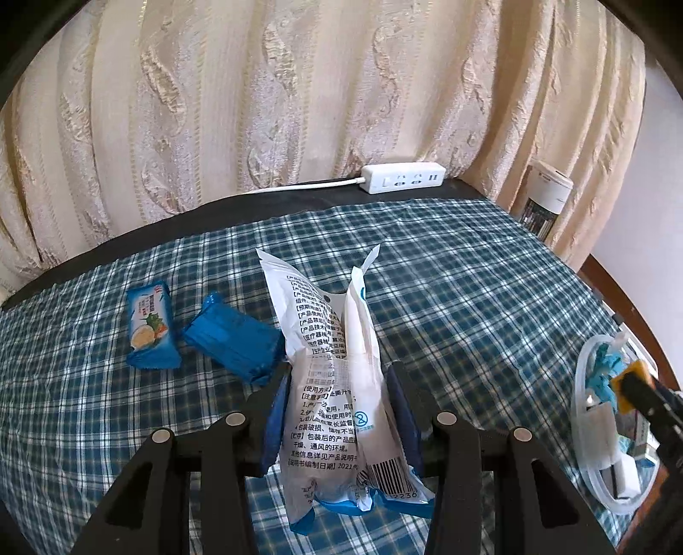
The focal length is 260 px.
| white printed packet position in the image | (333, 384) |
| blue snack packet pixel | (149, 326) |
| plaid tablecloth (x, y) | (469, 299) |
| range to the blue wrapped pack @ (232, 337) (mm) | 193 |
